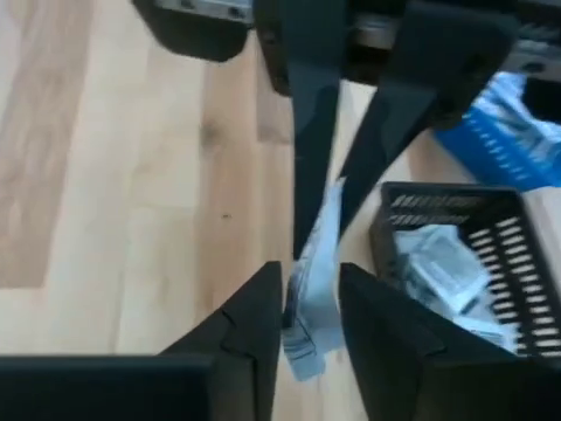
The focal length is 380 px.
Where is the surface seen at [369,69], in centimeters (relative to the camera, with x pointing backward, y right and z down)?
(-10.7, 2.5, -3.9)

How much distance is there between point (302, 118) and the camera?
10.4cm

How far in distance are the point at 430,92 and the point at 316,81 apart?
0.031 meters

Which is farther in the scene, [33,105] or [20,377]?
[33,105]

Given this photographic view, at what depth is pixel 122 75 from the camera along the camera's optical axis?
0.943 ft

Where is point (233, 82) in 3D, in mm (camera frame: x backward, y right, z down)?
(-310, -39, -105)

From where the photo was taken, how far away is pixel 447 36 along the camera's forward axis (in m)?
0.095

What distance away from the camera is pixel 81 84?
0.276 meters

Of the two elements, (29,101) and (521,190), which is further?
(521,190)

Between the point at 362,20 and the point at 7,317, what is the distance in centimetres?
22.9

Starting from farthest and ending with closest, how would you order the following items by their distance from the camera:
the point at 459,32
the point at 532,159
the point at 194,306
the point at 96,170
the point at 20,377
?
1. the point at 532,159
2. the point at 96,170
3. the point at 194,306
4. the point at 459,32
5. the point at 20,377

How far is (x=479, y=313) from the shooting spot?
264mm

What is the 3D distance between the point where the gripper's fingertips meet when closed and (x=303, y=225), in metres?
0.015

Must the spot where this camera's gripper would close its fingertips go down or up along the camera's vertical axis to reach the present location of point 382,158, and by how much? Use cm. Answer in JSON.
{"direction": "up", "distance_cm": 3.3}

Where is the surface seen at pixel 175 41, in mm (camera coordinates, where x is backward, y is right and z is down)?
(-156, -43, -70)

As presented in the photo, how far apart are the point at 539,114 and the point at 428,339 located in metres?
0.112

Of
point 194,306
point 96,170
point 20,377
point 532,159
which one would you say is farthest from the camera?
point 532,159

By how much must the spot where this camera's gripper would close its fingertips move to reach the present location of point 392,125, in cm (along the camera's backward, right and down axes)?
(0.5, 2.1, -4.2)

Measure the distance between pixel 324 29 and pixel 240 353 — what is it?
0.270 ft

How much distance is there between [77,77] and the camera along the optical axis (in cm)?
27.7

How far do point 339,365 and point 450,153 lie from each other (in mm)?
210

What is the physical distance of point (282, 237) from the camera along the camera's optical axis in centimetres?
26.5

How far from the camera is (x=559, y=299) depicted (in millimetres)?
237

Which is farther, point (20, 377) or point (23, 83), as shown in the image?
point (23, 83)

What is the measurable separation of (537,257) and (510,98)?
14.6cm

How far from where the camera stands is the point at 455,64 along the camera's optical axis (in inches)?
3.86

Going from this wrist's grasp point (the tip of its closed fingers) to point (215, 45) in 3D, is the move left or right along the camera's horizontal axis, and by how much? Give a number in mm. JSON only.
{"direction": "left", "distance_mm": 35}
